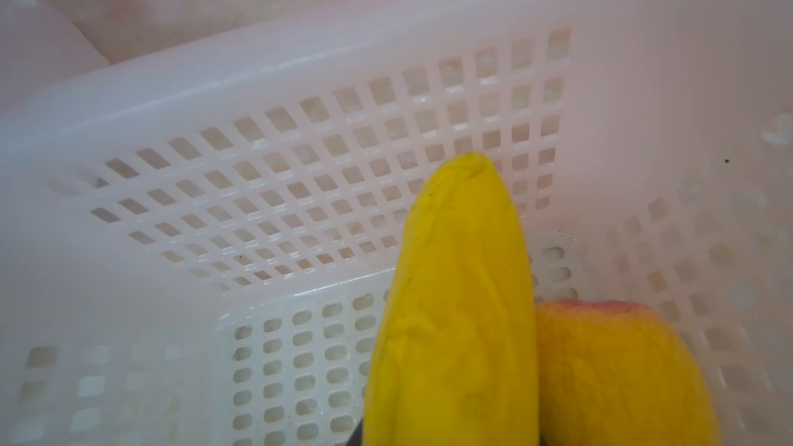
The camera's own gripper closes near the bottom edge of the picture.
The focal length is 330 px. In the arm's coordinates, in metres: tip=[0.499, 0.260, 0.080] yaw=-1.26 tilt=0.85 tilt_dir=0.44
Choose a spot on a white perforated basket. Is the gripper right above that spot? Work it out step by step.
White perforated basket: pixel (679, 89)
Spot straight below the gripper: (439, 417)
Gap right in the picture ≈ 0.069 m
Gap up in the picture ≈ 0.078 m
Picture right, in the arm's axes = (cos(yaw), sin(yaw)) = (cos(-1.26), sin(-1.26)) = (0.306, -0.952)
Picture up, in the arm's axes = (-sin(yaw), cos(yaw)) = (0.952, 0.306)
Move = gap right * picture right + gap up * picture up = 0.069 * (0.306, -0.952) + 0.078 * (0.952, 0.306) = (0.095, -0.042) m
Goal = tip + move = (0.499, 0.260) + (0.095, -0.042) = (0.594, 0.218) m
Distance to move = sqrt(0.095^2 + (-0.042)^2) = 0.104 m
Lined up (within 0.02 m)? 0.104 >= 0.02, so no
